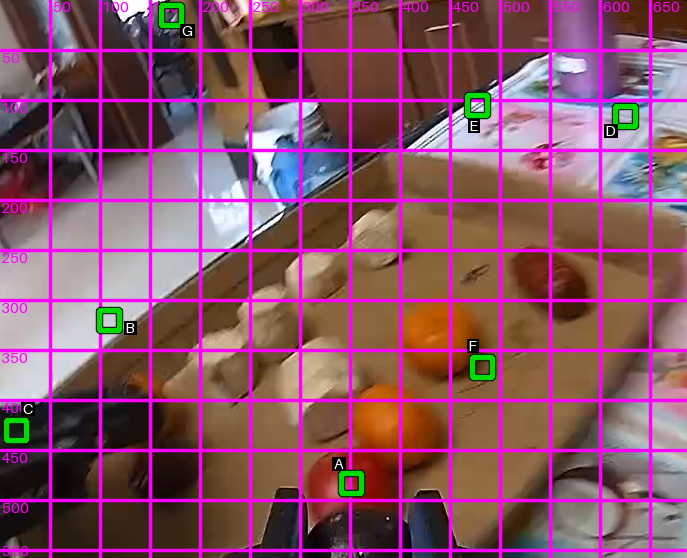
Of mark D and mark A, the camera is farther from mark D.
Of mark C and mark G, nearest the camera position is mark C.
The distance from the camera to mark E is 473 mm.
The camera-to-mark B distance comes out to 1921 mm.
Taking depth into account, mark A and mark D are 395 mm apart.
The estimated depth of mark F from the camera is 230 mm.
